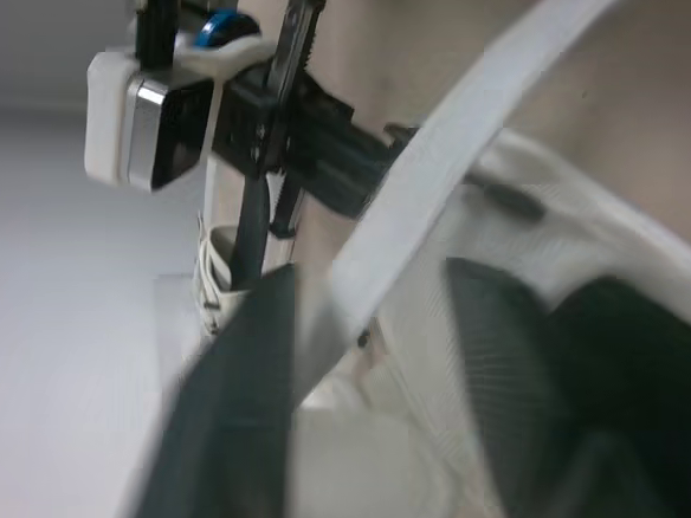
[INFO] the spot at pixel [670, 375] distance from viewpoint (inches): 2.8
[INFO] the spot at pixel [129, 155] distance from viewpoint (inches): 6.7
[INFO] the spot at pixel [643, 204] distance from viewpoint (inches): 5.4
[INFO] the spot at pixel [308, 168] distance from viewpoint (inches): 8.3
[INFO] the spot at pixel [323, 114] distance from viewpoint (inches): 8.1
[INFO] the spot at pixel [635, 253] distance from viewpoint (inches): 5.2
